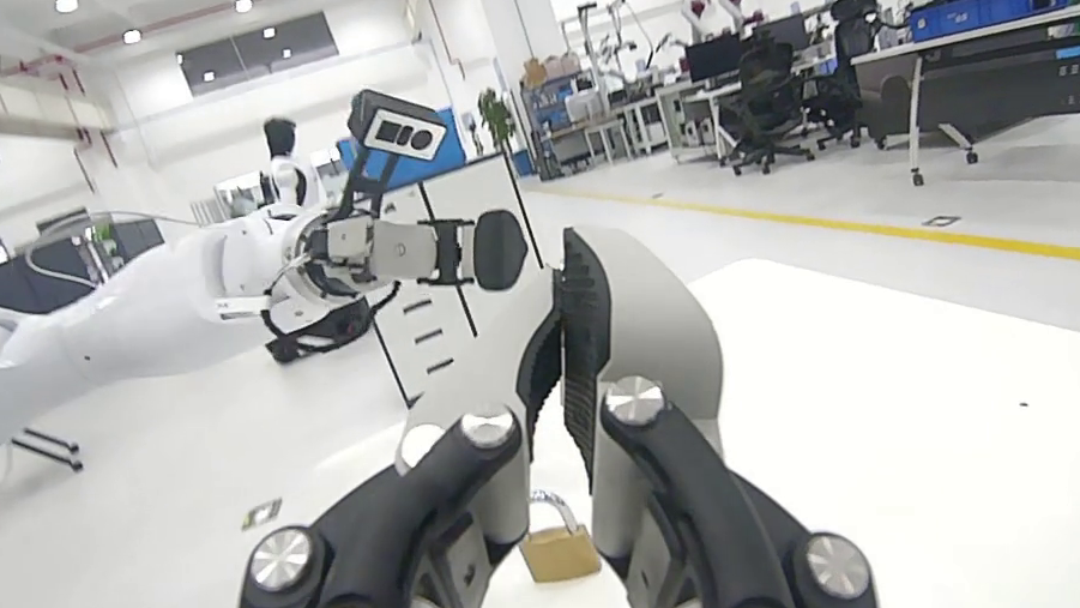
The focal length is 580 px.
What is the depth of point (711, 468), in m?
0.078
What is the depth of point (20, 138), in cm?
547.9
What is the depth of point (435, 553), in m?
0.078
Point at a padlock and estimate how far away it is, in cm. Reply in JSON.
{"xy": [565, 552], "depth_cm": 35.4}
